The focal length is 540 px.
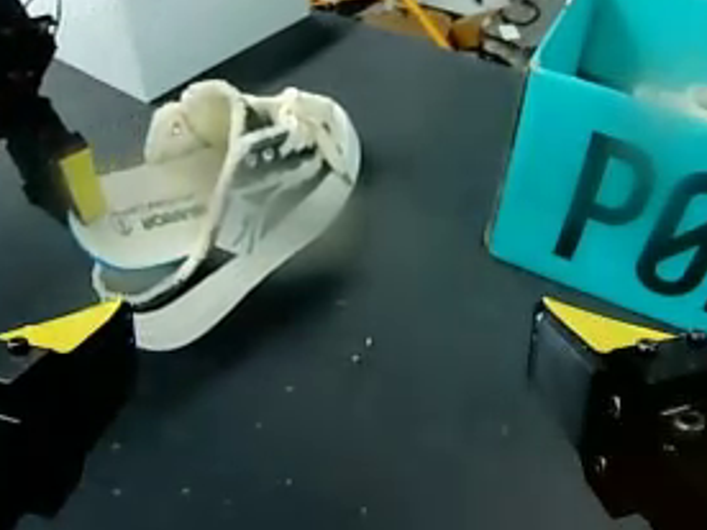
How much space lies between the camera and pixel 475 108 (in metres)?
0.533

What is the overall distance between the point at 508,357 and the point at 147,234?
0.771 feet

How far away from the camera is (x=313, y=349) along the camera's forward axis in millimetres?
343

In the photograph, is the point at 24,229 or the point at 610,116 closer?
the point at 610,116

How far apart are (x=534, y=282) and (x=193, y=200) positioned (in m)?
0.240

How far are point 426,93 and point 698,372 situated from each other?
521 mm

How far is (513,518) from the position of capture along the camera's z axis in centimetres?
26.6

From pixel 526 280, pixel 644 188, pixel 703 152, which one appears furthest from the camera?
pixel 526 280

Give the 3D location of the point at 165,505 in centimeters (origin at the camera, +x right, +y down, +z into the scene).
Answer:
(-9.9, 13.9, 26.7)

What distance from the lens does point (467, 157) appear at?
477 millimetres

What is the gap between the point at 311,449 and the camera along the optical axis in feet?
0.974

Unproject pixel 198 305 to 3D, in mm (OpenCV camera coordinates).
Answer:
(-92, 27, 318)

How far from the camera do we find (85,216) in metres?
0.285

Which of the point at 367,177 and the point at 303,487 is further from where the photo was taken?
the point at 367,177

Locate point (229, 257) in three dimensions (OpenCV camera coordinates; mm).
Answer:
(-77, -3, 331)

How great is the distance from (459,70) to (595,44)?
0.536ft

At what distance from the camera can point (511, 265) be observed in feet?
1.277

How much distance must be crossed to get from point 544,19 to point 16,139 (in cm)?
179.9

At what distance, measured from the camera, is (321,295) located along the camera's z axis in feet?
1.221

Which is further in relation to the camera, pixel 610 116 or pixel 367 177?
pixel 367 177

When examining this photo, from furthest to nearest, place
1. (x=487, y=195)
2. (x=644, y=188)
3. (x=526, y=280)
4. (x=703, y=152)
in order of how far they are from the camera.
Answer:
(x=487, y=195)
(x=526, y=280)
(x=644, y=188)
(x=703, y=152)

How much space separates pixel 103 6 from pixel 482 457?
528 millimetres

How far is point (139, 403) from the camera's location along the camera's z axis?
307mm
